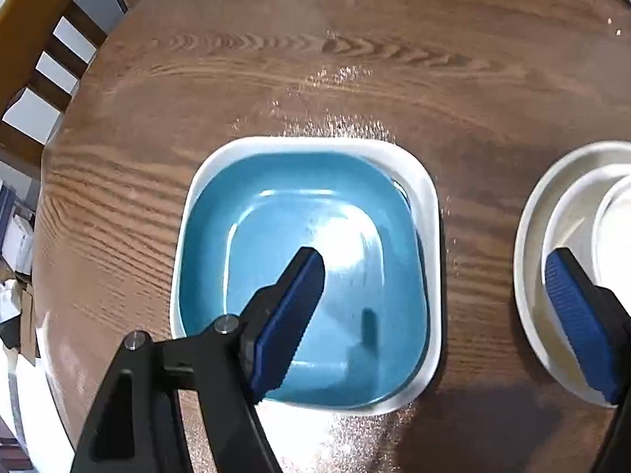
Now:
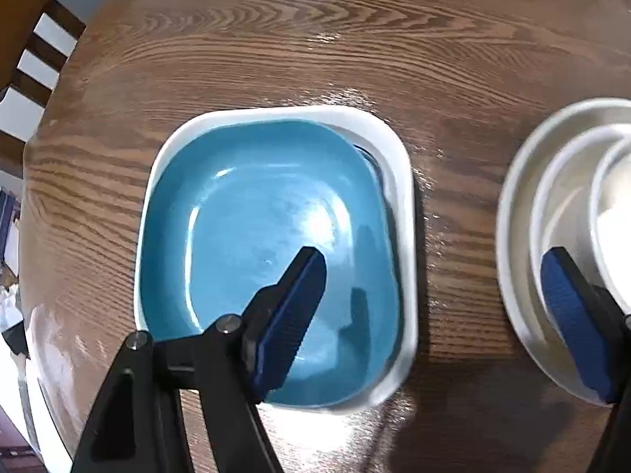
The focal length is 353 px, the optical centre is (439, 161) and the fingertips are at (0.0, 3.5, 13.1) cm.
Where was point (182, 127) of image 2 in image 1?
[218, 151]
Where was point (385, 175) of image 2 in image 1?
[413, 204]
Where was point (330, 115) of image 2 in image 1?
[362, 147]
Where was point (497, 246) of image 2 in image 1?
[514, 271]
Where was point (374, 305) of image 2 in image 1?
[403, 319]
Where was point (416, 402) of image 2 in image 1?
[433, 405]
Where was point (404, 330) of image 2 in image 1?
[429, 342]
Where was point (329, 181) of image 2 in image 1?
[362, 207]
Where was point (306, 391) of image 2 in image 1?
[331, 393]
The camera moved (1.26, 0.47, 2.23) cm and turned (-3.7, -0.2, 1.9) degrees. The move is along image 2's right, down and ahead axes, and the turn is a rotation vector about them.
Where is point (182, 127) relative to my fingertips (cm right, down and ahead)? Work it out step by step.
Match in image 1: (218, 151)
Lens distortion: too large to triangulate
Estimated depth ~ 15.6 cm
Right of the camera ~ -14.2 cm
Down from the camera ~ -1.9 cm
From the fingertips = (right, down, depth) - fingertips = (-14.2, -1.9, 15.6) - (0.0, 3.5, 13.1) = (-14.2, -5.4, 2.5) cm
Between the fingers? no
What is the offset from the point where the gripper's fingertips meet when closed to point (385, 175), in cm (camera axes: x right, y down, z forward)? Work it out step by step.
Match in image 1: (413, 204)
Lens distortion: small
Corrected for the turn = (413, 204) rotated by (3.7, 0.2, -1.9) degrees = (415, 182)
Disparity in x = 415 - 385 = 30 px
Pixels from centre = 415 - 439 = -24 px
Depth = (focal length * move right - pixels from centre * move ahead) / disparity = (353 * 1.26 - (-24) * 2.23) / 30 = (444.78 - (-53.52)) / 30 = 498.3 / 30 = 16.6 cm
Right of the camera = (x - centre x) * depth / focal length = (385 - 439) * 16.6 / 353 = -2.5 cm
Down from the camera = (y - centre y) * depth / focal length = (175 - 161) * 16.6 / 353 = 0.7 cm
From the fingertips = (right, down, depth) - fingertips = (-2.5, 0.7, 16.6) - (0.0, 3.5, 13.1) = (-2.5, -2.8, 3.5) cm
Between the fingers? no
